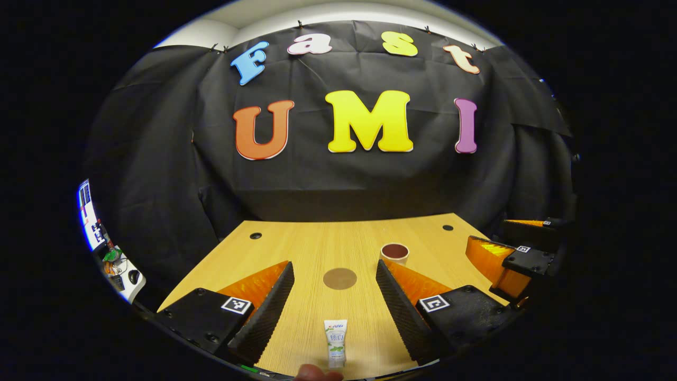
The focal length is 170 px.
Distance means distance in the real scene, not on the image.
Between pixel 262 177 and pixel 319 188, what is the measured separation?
10.37 inches

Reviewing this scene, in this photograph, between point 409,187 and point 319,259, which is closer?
point 319,259

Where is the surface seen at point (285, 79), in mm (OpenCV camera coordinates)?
(-246, -607, 582)

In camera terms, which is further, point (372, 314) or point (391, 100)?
point (391, 100)

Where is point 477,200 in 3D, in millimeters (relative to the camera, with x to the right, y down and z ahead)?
(677, 28, 618)

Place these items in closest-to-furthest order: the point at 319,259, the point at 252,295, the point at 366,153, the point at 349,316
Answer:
the point at 252,295 → the point at 349,316 → the point at 319,259 → the point at 366,153

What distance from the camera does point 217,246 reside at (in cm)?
50.2

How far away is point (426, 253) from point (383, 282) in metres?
0.461

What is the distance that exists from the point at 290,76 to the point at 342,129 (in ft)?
1.316

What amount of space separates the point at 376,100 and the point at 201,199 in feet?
3.199

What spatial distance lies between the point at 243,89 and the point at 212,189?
59.6 centimetres

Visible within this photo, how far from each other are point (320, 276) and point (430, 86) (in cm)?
101.6

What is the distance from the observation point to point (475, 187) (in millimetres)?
624

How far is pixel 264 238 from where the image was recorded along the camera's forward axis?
59.8 centimetres

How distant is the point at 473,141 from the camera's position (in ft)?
1.915

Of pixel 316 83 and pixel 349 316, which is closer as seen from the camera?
pixel 349 316

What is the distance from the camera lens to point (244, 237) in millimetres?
592

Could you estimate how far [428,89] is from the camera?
0.584m

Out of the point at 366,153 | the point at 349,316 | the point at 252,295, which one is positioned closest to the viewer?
the point at 252,295

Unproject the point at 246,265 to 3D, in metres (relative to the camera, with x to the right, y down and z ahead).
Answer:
(-0.287, 0.250, 0.430)

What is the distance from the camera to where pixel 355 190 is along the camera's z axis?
716 mm

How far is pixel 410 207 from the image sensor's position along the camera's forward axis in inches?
29.06

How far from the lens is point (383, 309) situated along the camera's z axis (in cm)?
29.0
